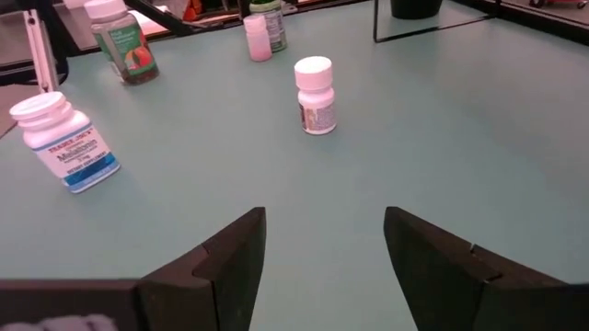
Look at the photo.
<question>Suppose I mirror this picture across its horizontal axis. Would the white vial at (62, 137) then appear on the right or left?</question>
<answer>Left</answer>
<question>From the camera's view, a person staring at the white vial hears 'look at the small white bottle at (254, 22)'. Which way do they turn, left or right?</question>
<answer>Right</answer>
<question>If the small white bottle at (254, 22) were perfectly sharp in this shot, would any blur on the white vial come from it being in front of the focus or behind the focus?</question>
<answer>In front of the focus</answer>
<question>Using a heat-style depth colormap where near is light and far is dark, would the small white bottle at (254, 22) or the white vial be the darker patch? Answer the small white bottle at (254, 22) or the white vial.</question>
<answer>The small white bottle</answer>
